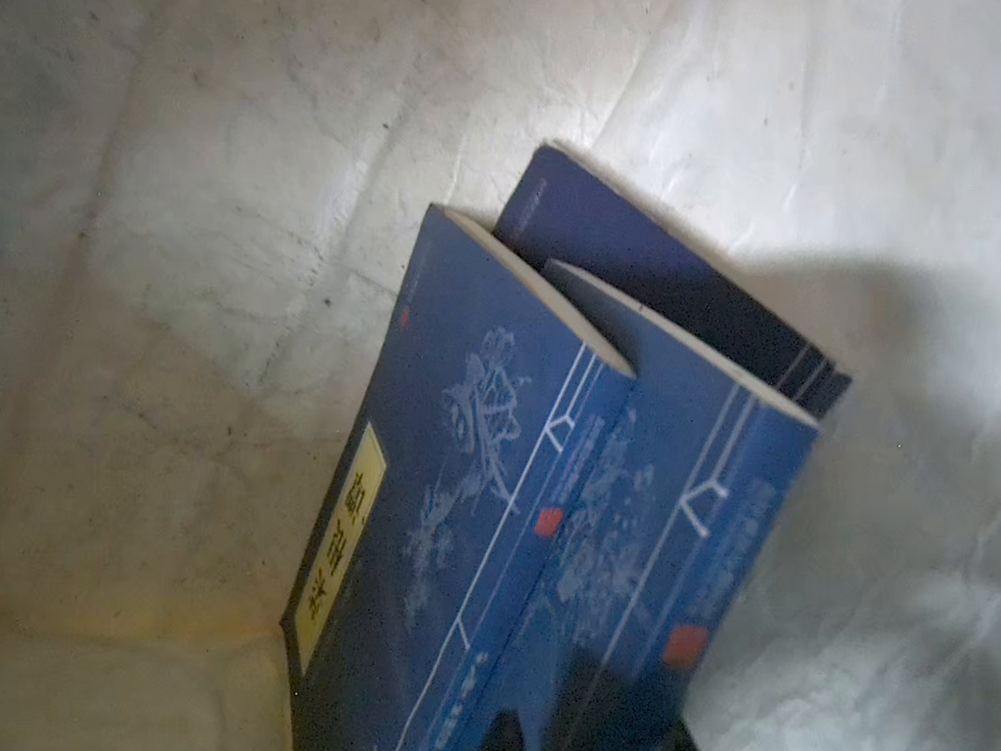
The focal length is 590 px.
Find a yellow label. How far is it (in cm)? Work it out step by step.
Pixel: (353, 508)
Edges: (298, 652), (377, 439)
Size in the image = √((377 - 298)² + (652 - 439)²) = 227 px
Actual size ≈ 7.5 cm
Depth = focal length · actual size / size in the image = 590 · 7.5 / 227 = 19.5 cm
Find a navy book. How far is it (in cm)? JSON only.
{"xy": [568, 219], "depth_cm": 15.6}
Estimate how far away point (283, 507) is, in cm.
20.7
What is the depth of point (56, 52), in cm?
14.3
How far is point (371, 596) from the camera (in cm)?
15.9
